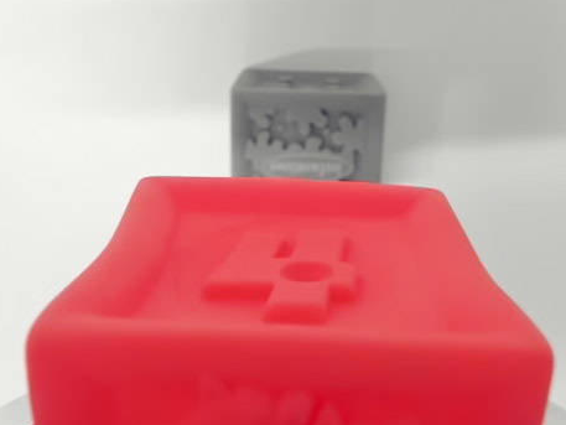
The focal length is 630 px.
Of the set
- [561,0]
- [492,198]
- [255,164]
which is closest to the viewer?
[255,164]

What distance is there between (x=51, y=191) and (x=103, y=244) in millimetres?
33

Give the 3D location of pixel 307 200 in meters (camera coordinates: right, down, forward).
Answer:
(0.004, -0.002, 0.103)

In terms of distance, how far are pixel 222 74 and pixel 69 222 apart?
9.9 cm

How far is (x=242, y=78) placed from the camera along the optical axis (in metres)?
0.24

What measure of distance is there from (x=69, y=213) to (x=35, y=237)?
0.02 m

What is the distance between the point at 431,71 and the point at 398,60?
15 millimetres

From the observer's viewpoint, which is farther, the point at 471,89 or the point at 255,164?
the point at 471,89

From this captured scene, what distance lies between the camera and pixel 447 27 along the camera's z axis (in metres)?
0.26

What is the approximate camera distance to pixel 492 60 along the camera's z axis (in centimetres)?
25.9

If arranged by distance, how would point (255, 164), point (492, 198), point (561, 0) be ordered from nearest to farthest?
point (255, 164) → point (561, 0) → point (492, 198)

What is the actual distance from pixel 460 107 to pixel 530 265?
3.26 inches

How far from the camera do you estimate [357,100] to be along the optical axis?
0.22 meters

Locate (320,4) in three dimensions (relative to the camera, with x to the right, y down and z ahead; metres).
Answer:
(0.015, -0.085, 0.254)

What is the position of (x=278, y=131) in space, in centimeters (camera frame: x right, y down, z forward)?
(-0.2, -2.9, 22.4)

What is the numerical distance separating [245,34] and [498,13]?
104mm

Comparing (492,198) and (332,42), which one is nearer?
(332,42)

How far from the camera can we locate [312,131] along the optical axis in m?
0.22

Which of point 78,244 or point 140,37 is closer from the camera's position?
point 140,37

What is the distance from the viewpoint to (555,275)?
29.0 cm

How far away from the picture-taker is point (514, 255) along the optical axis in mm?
288

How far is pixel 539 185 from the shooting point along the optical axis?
27.6 centimetres

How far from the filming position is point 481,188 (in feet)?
0.91
